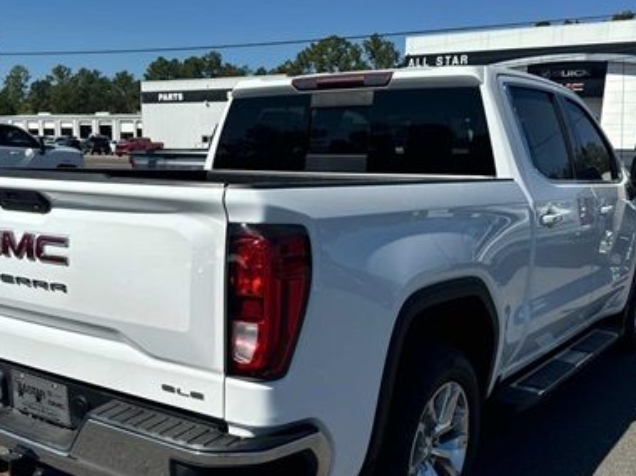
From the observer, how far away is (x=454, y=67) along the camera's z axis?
4.20m

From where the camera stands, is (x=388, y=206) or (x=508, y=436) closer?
(x=388, y=206)

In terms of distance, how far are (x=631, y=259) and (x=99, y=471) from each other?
4571 millimetres

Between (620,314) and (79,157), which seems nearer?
(620,314)

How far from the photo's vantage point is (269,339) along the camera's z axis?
2.27 meters

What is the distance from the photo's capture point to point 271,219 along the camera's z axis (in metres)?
2.26

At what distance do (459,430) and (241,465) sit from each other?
1.45 metres

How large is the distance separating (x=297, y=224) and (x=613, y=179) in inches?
147

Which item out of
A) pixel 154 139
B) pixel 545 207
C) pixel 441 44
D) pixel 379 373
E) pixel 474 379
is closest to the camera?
pixel 379 373

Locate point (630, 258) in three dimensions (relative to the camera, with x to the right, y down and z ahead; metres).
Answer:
(2.22, 0.15, 5.81)

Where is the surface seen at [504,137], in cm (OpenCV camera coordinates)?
(90, -48, 392)

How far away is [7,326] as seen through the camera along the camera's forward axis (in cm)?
289

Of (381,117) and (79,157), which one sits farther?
(79,157)

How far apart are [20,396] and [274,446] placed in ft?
3.84

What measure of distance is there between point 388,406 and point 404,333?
0.27 metres

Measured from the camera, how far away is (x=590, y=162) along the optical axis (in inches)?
201

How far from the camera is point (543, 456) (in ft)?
14.0

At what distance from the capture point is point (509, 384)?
398cm

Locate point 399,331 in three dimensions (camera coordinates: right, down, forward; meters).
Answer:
(0.28, 0.33, 2.72)

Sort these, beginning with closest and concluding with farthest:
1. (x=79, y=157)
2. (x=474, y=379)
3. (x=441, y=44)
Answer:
1. (x=474, y=379)
2. (x=79, y=157)
3. (x=441, y=44)

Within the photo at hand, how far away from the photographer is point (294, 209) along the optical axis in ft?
7.60

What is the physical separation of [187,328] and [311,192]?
566 mm

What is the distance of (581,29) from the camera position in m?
50.2
